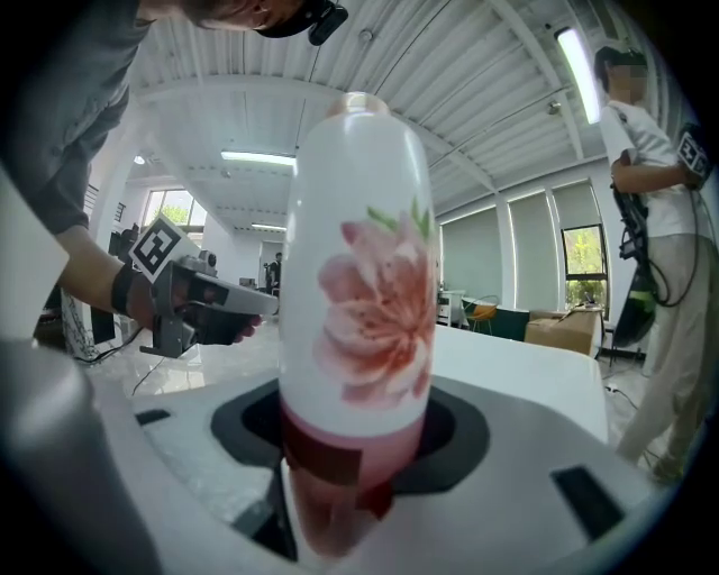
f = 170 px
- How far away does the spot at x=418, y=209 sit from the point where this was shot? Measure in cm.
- The range from the camera to the spot at x=418, y=209 is 8.8cm.
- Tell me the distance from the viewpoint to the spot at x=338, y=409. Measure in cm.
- Seen from the camera, the spot at x=338, y=409 lies at a depth of 8.0cm.
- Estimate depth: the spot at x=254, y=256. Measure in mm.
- The camera is separated from the spot at x=254, y=256 by 5481mm.
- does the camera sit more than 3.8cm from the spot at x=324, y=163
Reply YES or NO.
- YES
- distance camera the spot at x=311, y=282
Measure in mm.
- Looking through the camera, the spot at x=311, y=282 is about 83mm away.
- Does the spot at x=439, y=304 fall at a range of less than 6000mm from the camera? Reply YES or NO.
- YES
